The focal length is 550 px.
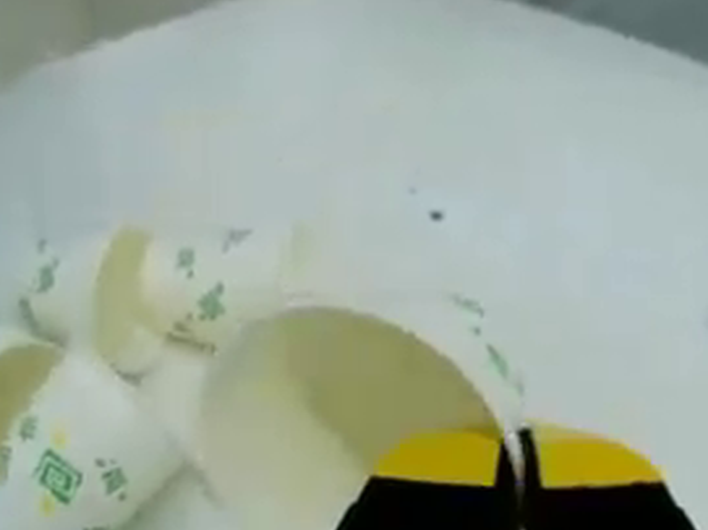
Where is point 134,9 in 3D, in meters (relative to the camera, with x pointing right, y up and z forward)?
(-1.600, 1.609, 3.290)

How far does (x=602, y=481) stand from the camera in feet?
0.291

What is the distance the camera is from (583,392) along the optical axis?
271 mm

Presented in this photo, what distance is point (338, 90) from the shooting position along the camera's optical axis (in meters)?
0.530

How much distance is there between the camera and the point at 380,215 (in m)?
0.383

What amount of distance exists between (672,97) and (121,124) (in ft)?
2.034

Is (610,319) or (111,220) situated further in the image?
(111,220)

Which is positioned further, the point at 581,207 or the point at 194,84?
the point at 194,84

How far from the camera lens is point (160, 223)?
14.59 inches

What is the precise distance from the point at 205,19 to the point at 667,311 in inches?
26.26

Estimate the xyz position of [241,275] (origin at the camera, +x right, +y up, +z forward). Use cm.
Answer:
(-5.3, -0.6, 25.5)

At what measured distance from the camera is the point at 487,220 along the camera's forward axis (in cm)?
38.1

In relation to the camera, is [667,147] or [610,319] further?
[667,147]

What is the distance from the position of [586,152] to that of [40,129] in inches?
20.37

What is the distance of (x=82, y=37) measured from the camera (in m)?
2.957

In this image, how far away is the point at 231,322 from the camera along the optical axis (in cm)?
25.3

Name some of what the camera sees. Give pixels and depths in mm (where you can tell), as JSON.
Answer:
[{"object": "white table", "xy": [693, 225], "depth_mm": 377}, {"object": "paper cup", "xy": [333, 421]}]

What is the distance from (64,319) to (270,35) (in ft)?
1.681
